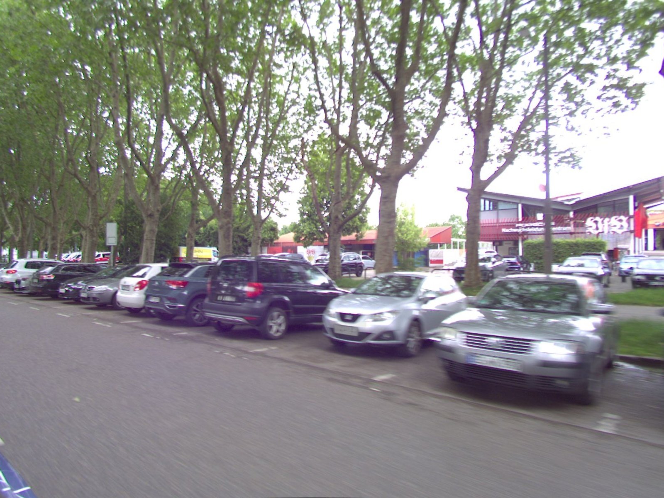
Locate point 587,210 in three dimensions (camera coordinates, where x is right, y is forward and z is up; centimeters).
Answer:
(2176, 3629, 320)

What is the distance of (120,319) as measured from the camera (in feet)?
35.9

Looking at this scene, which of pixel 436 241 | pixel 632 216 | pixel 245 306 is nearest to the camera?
pixel 245 306

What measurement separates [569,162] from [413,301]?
18.6 meters

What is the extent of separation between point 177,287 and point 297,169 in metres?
19.4

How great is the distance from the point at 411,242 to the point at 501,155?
20.7m

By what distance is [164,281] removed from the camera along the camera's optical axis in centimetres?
958

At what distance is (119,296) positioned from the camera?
11.4 m

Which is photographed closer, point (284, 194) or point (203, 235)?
point (284, 194)

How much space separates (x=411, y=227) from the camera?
140 ft

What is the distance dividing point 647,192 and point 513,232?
1178cm

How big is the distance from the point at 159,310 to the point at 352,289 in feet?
15.2

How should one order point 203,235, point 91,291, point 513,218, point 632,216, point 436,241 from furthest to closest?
1. point 203,235
2. point 436,241
3. point 513,218
4. point 632,216
5. point 91,291

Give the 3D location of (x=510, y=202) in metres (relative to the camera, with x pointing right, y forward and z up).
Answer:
(16.33, 38.78, 4.18)

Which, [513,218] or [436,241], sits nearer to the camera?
[513,218]

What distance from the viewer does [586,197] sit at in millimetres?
34364

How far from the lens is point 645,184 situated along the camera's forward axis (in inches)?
1313

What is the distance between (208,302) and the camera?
8.52m

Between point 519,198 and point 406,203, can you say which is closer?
point 519,198

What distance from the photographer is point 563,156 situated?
19982mm

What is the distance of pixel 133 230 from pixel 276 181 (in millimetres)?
14631

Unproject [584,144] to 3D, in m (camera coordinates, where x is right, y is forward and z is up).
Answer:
(11.94, 20.10, 4.80)

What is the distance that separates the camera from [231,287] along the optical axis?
8202 millimetres
